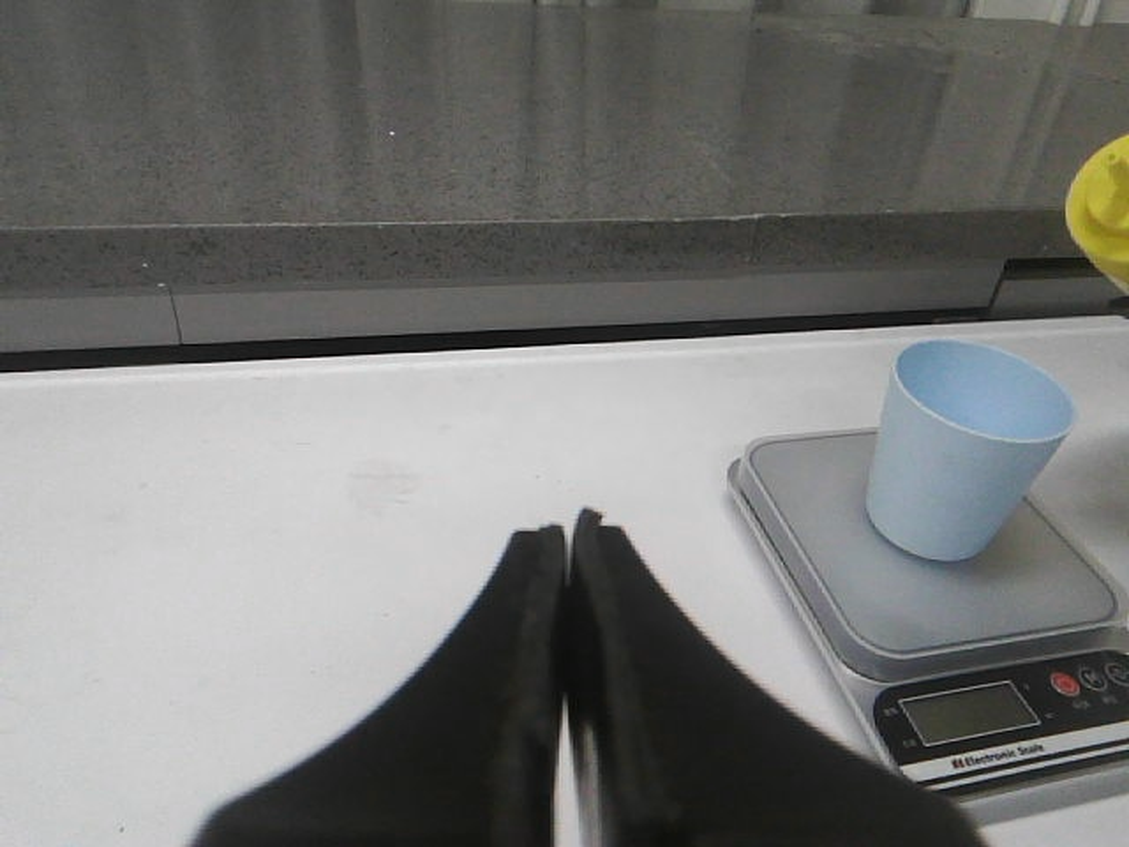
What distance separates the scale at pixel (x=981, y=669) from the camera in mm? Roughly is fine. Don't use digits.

Three hundred seventy-eight millimetres

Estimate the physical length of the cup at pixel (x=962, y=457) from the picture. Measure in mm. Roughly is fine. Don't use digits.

One hundred one millimetres

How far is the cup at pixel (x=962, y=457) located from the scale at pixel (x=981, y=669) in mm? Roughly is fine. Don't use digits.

Ninety-six millimetres

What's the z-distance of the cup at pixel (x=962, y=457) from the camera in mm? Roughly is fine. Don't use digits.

Three hundred sixty-two millimetres

